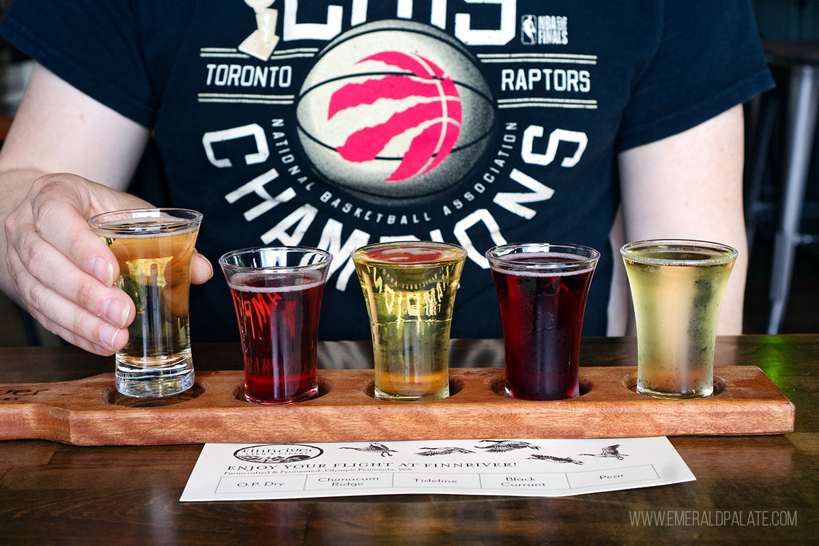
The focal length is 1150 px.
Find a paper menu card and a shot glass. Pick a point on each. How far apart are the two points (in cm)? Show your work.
Paper menu card: pixel (434, 470), depth ≈ 57.8 cm
Shot glass: pixel (154, 295), depth ≈ 63.2 cm
Offset across the image ≈ 17.6 cm
Depth offset = 63.2 - 57.8 = 5.4 cm
Straight-line distance = √(offset across the image² + depth offset²) = √(17.6² + 5.4²) = 18.4 cm
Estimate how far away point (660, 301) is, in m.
0.619
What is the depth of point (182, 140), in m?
0.857
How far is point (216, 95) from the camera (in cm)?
84.1
